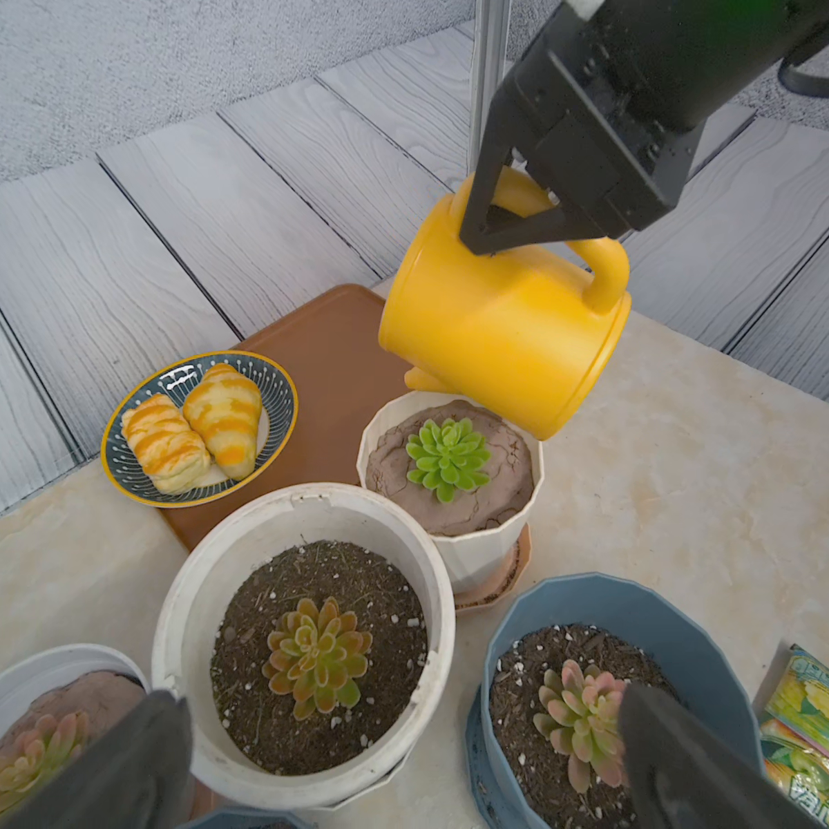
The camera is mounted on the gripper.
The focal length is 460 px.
the move, not forward, that aims the claw at the yellow jug?
A: right: 58 millimeters, up: 20 millimeters B: left: 58 millimeters, up: 20 millimeters
Answer:
A
Give the along-axis distance from the fingertip plane to the green succulent.
A: 228 millimeters B: 876 millimeters C: 447 millimeters D: 1718 millimeters
Answer:
A
How far forward must the end effector still travel before its fingertips draw level with the round white pot at column 184, row 596?
A: 143 millimeters B: 266 millimeters C: 498 millimeters D: 931 millimeters
Answer:
A
Looking down the gripper's axis, how far ahead of the tips is the cracked brown soil?
A: 219 millimeters B: 433 millimeters
Answer:
A
gripper pushed 100 millimeters where it points... still short of the ribbed pot at column 471, row 567?
A: Yes B: No
Answer:
A
Can you confirm the green succulent lies to the right of the end effector?
A: No B: Yes
Answer:
B
